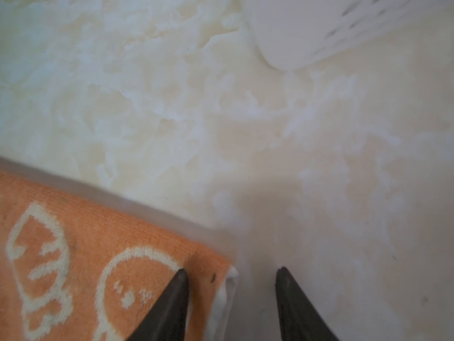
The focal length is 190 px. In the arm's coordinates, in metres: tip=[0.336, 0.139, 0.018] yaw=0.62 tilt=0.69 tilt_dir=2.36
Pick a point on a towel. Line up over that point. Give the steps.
Towel: at (62, 236)
Going straight down, the gripper lands at: (228, 279)
Gap right in the image ≈ -0.091 m
Gap up in the image ≈ 0.019 m
Image right, in the arm's axes = (cos(yaw), sin(yaw)) = (cos(0.62), sin(0.62)) = (0.814, 0.581)
Image up, in the arm's axes = (-sin(yaw), cos(yaw)) = (-0.581, 0.814)
Move = gap right × image right + gap up × image up = -0.091 × (0.814, 0.581) + 0.019 × (-0.581, 0.814) = (-0.085, -0.037) m
Target = tip + move = (0.336, 0.139) + (-0.085, -0.037) = (0.251, 0.102) m
Distance to move = √((-0.085)² + (-0.037)²) = 0.093 m
Lined up before the move (within 0.02 m)? 0.093 ≥ 0.02, so no
